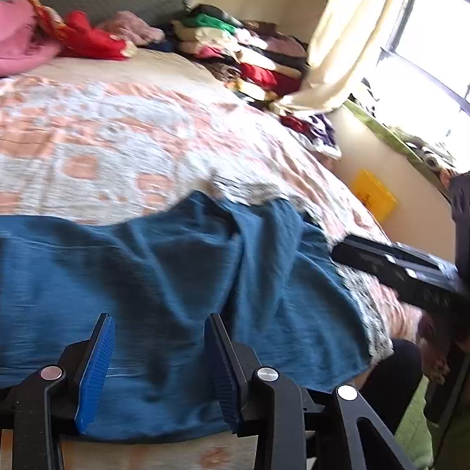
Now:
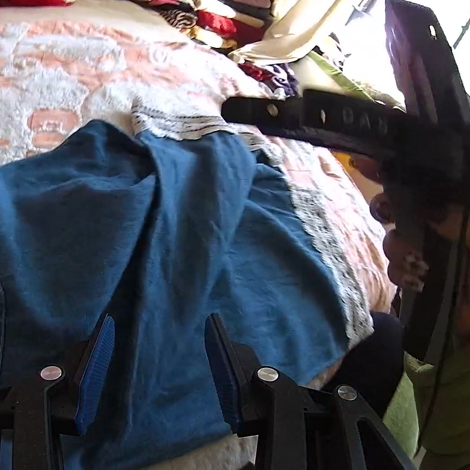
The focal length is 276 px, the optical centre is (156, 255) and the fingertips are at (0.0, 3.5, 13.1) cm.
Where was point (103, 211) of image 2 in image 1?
[212, 256]
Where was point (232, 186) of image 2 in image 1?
[287, 241]
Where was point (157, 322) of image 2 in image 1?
[245, 328]
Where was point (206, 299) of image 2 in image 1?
[272, 317]
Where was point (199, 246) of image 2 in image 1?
[268, 282]
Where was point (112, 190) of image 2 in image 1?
[217, 243]
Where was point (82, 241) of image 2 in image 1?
[201, 275]
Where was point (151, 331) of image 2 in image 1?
[242, 334]
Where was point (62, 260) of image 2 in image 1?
[190, 287]
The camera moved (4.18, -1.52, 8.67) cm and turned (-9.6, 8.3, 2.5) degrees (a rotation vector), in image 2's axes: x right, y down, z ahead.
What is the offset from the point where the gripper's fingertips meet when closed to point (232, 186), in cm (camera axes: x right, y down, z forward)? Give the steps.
In image 1: (287, 241)
Lens distortion: too large to triangulate
Estimated depth ≈ 20.5 cm
Right of the camera ≈ 5.9 cm
Down from the camera ≈ -5.4 cm
Offset = (right, down, depth) - fingertips = (5.9, -5.4, 20.5) - (0.0, 3.5, 13.1) = (5.9, -8.9, 7.4) cm
Between the fingers? no
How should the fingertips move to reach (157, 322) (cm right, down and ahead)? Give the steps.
In image 1: (245, 328)
Lens distortion: too large to triangulate
Estimated depth ≈ 14.4 cm
Right of the camera = (x - centre x) * depth / focal length = (157 - 156) * 14.4 / 276 = 0.1 cm
Down from the camera = (y - centre y) * depth / focal length = (322 - 255) * 14.4 / 276 = 3.5 cm
Offset = (right, down, depth) - fingertips = (0.1, 3.5, 14.4) - (0.0, 3.5, 13.1) = (0.1, 0.0, 1.3) cm
Between the fingers? maybe
